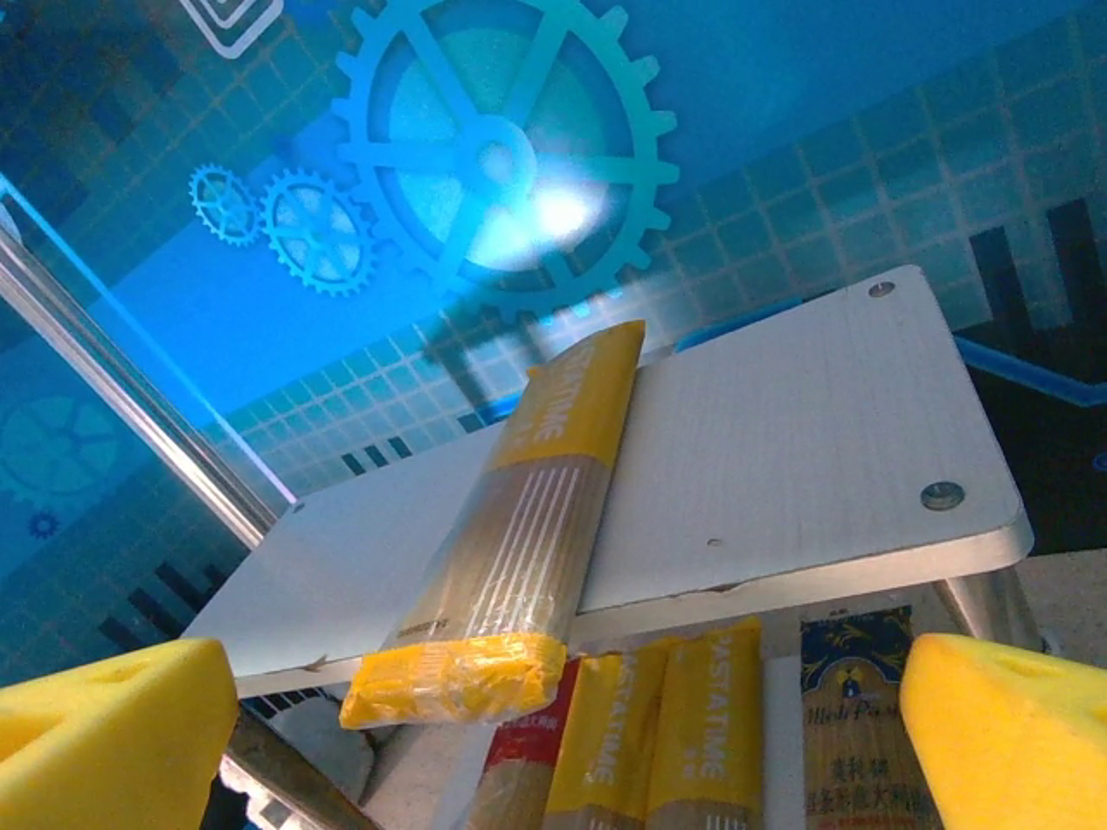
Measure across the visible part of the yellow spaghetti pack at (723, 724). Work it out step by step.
Real size ≈ 7.8 cm
Endpoints: (658, 724), (761, 724)
Size in pixels = 761 - 658 = 103 px
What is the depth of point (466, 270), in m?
0.60
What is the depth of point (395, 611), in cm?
34.3
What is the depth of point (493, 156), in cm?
53.3
